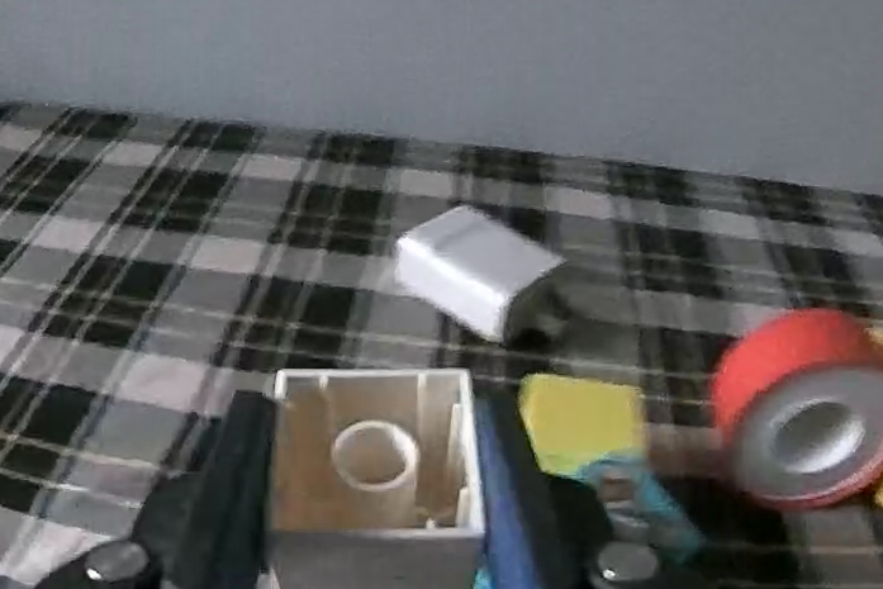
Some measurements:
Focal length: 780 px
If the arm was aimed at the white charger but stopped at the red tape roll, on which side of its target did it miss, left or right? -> right
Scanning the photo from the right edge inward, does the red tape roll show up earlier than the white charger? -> yes
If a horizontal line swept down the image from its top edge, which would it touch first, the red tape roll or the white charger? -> the white charger
